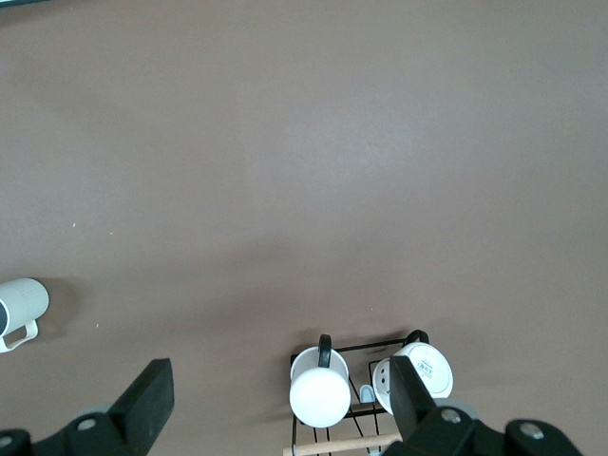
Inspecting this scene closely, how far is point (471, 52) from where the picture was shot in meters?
0.602

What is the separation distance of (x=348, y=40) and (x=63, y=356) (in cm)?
74.8

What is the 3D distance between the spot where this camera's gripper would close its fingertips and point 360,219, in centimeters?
48.8

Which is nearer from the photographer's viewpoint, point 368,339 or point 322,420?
point 322,420

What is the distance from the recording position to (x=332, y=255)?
64.2 cm

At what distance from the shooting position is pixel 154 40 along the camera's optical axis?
0.599m

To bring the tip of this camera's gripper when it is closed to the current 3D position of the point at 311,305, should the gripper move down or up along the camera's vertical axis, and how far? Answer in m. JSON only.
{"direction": "down", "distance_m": 0.075}

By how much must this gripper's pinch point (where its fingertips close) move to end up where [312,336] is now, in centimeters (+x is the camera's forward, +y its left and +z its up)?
(49.6, -2.1, -13.3)

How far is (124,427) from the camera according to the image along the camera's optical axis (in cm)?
11.2

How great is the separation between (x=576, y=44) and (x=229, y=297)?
72.2cm

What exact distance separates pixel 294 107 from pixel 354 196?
0.587 ft

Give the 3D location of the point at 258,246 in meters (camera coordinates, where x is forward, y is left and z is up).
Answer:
(0.640, 0.083, -0.030)

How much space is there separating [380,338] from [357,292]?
9.6cm

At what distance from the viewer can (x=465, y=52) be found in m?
0.602

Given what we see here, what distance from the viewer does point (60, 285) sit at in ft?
2.123

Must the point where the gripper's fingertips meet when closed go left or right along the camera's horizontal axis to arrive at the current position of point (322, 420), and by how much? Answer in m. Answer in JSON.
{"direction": "right", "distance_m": 0.034}

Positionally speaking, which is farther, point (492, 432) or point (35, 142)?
point (35, 142)

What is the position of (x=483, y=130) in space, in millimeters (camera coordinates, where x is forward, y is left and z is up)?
(617, -298, 167)

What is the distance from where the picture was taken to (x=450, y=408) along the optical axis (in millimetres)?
107

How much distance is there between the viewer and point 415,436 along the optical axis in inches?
3.71

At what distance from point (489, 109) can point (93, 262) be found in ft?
2.399

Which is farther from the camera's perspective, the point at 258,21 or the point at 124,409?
the point at 258,21

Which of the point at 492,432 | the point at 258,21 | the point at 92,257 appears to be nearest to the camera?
the point at 492,432

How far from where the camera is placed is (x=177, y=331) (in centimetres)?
65.8

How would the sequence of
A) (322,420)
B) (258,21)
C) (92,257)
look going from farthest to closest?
1. (92,257)
2. (258,21)
3. (322,420)

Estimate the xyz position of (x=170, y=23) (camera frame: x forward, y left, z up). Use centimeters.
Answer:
(59.6, 22.2, 33.7)

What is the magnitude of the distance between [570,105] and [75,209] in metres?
0.862
